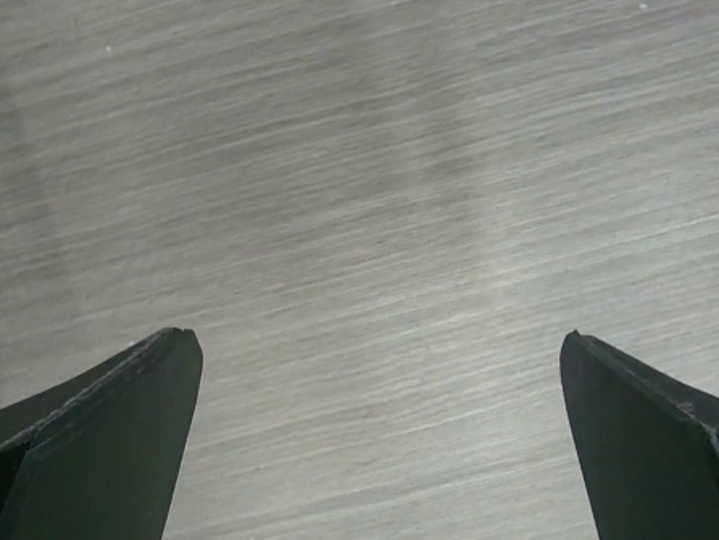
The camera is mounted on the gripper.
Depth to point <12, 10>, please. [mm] 297
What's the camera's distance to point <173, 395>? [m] 0.133
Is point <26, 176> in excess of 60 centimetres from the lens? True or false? False.
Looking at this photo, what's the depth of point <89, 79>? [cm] 30.1
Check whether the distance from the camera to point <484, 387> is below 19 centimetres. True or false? False.
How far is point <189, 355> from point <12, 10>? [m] 0.239
